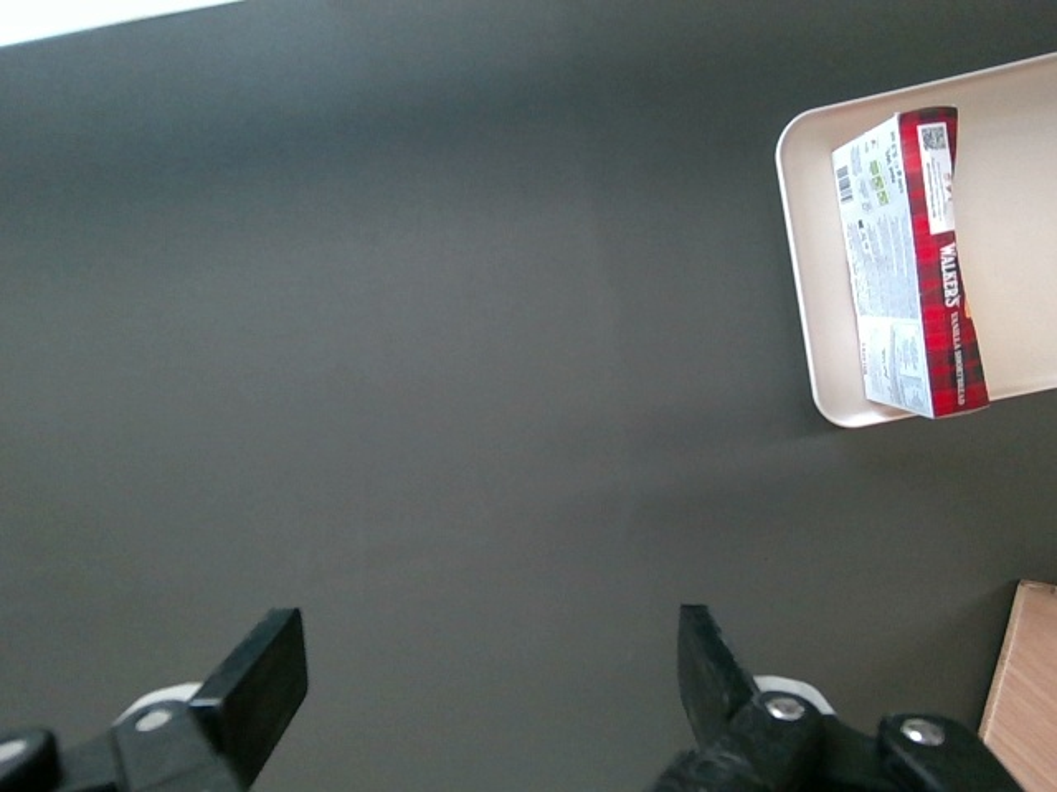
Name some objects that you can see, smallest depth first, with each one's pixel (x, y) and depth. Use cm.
- red plaid Walkers box: [919, 344], 45.0 cm
- beige plastic tray: [1006, 164], 52.0 cm

